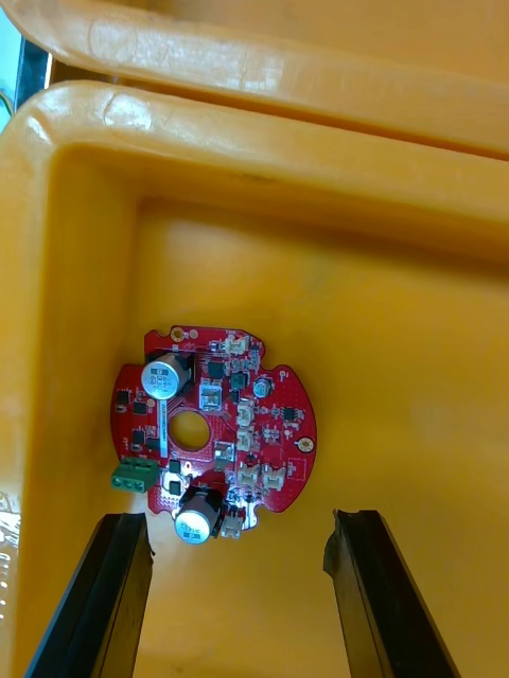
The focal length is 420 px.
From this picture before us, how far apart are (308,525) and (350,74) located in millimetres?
180

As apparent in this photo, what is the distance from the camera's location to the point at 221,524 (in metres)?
0.178

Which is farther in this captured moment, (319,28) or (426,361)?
(426,361)

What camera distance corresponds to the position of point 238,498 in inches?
7.07

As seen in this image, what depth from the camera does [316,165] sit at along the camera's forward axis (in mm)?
102

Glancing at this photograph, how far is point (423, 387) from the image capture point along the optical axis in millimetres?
179

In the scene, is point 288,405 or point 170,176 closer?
point 170,176

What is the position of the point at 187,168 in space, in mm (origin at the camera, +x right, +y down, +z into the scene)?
(-15, -43, 111)

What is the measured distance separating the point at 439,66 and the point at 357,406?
0.138 m

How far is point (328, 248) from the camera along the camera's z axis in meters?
0.170

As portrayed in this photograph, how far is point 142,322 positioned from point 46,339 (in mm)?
62

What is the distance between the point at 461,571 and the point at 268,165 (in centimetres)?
20.6

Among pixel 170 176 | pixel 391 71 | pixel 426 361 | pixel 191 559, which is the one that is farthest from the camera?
pixel 191 559

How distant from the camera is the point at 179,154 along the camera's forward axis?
0.338 feet

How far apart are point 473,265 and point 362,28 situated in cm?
10.1

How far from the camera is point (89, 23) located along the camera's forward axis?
9.9cm

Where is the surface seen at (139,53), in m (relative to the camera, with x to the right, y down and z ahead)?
(-0.025, -0.067, 0.100)

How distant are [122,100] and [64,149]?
1.9cm

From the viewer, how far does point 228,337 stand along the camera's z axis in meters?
0.168

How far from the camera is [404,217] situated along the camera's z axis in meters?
0.123

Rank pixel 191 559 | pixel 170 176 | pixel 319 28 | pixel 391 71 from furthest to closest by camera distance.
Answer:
pixel 191 559 → pixel 319 28 → pixel 170 176 → pixel 391 71

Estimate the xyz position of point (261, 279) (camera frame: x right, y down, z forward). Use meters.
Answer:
(0.007, -0.021, 0.173)
